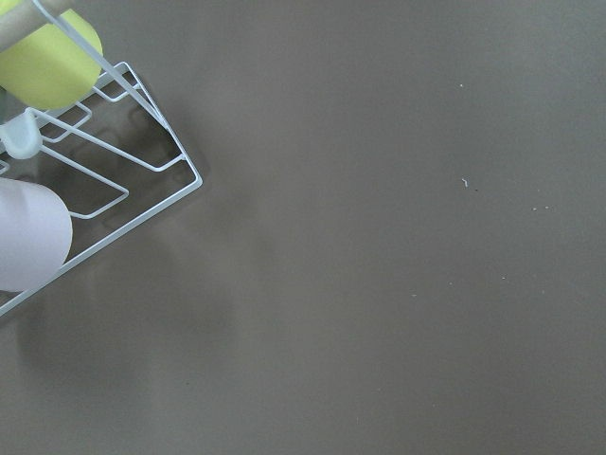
depth of the spot at 322,441
Answer:
Roughly 14.1 inches from the viewpoint.
The spot at 185,15 is less than 10 inches from camera, true? True or false?
Answer:
False.
From where this photo was taken, how far away is the spot at 475,225?
Answer:
I'd say 14.7 inches.
Is the spot at 444,154 more in the foreground than the spot at 76,70? True or false?
Answer:
False.
Estimate depth: the spot at 127,29.
Answer:
Roughly 16.3 inches.
What's the distance from my viewpoint to the spot at 469,254?
Answer:
Roughly 14.5 inches from the viewpoint.
